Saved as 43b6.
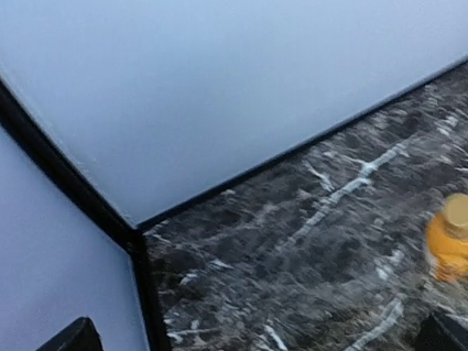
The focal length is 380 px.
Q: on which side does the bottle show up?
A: Right.
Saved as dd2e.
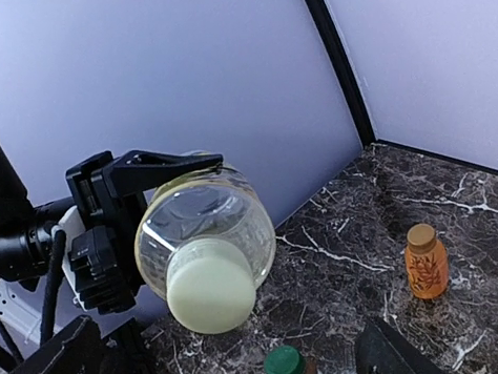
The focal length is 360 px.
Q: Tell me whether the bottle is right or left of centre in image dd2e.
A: Right.
